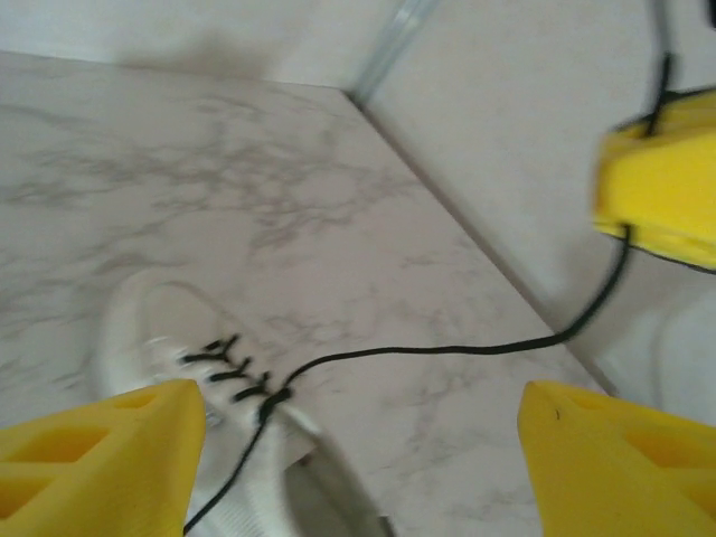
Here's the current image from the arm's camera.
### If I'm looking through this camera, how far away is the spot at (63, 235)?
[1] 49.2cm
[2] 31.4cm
[2]

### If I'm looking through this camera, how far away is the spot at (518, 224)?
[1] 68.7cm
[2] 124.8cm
[1]

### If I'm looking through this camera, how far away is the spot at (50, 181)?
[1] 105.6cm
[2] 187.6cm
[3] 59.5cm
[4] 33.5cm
[4]

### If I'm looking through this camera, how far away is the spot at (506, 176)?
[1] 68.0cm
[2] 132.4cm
[1]

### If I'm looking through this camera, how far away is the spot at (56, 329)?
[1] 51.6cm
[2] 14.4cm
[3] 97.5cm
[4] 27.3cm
[4]

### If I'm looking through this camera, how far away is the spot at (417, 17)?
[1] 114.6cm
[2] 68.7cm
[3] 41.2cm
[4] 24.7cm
[2]

